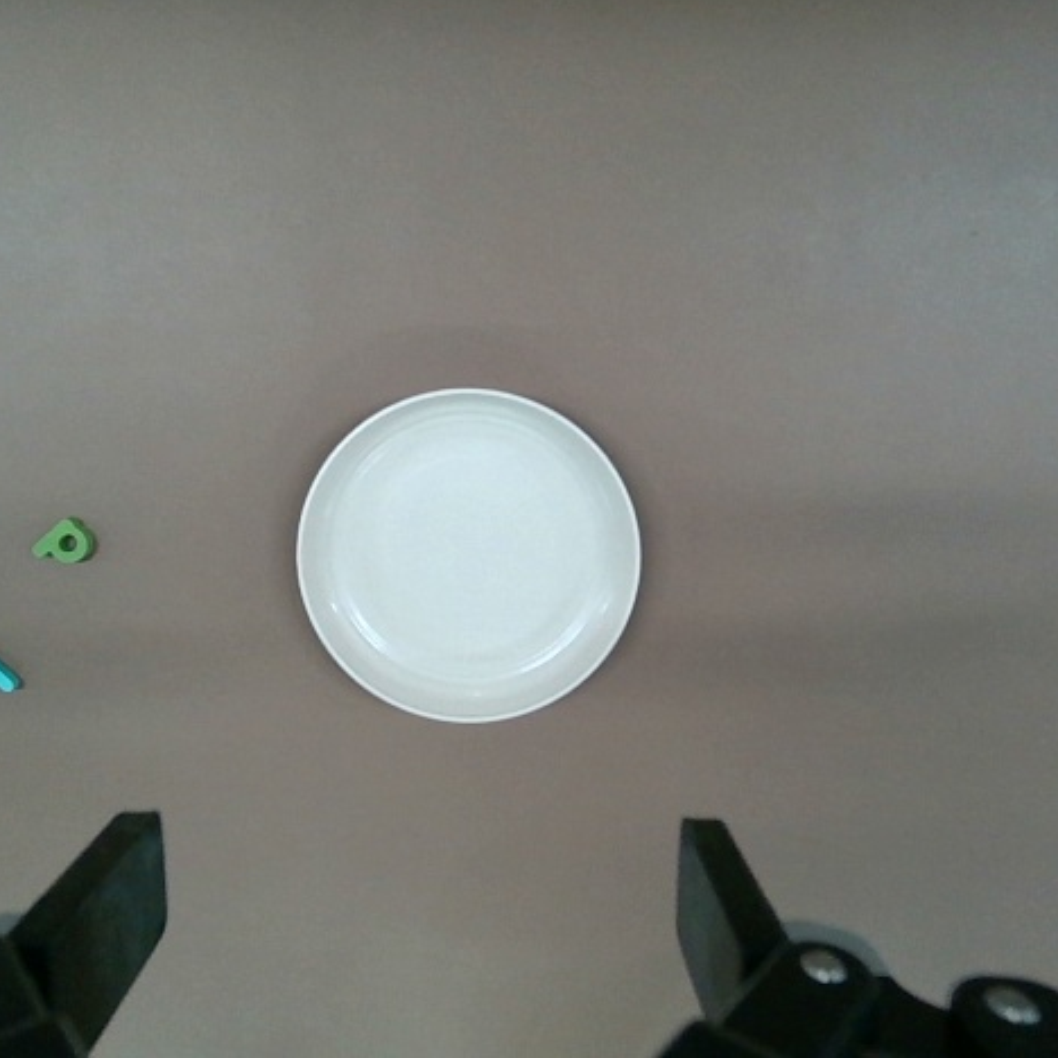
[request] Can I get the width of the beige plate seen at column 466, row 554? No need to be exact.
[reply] approximately 20 centimeters
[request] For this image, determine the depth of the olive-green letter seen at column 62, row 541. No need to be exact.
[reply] approximately 53 centimeters
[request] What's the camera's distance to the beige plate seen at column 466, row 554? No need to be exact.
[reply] approximately 53 centimeters
